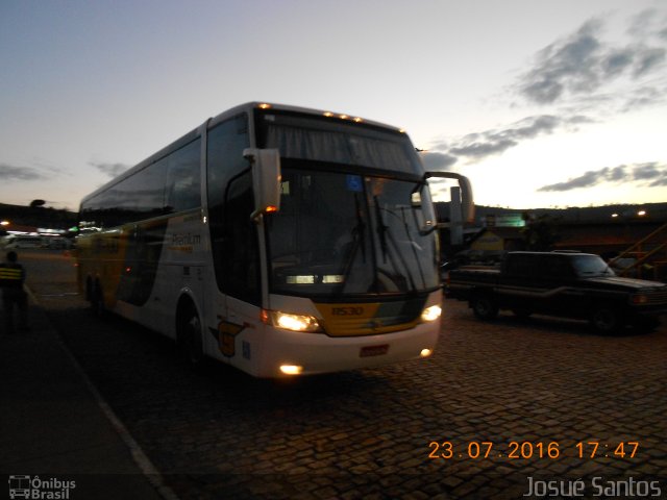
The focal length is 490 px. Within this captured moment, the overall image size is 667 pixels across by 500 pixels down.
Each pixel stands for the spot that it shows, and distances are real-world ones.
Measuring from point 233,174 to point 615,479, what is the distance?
16.1 feet

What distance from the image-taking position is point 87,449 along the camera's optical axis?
179 inches

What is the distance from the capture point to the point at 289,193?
5.51 m

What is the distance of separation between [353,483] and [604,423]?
10.0 feet

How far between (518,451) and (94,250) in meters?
12.7

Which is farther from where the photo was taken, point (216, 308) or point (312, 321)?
point (216, 308)

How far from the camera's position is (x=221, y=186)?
6.21 metres

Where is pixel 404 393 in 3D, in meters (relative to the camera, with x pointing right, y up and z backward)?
(0.94, -1.89, -6.43)

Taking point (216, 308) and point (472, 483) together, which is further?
point (216, 308)

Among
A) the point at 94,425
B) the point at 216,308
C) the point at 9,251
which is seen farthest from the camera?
the point at 9,251

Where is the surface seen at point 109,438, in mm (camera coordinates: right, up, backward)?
(-2200, -1851, -4801)

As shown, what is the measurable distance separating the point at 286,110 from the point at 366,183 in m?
1.32

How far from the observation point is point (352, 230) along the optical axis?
5609 mm

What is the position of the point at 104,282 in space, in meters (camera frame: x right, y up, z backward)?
(-5.92, -0.85, -12.62)

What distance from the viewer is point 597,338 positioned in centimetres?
1070

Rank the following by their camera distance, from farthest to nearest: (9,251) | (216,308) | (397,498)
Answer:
(9,251)
(216,308)
(397,498)

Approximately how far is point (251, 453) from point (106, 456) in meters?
1.28

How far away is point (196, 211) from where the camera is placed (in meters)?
6.98

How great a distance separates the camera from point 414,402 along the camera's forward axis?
6.05 metres

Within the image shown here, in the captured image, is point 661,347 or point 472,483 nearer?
point 472,483

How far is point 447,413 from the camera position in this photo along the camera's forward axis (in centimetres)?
565

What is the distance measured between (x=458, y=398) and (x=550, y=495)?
2411 millimetres

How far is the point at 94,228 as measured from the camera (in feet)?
45.6
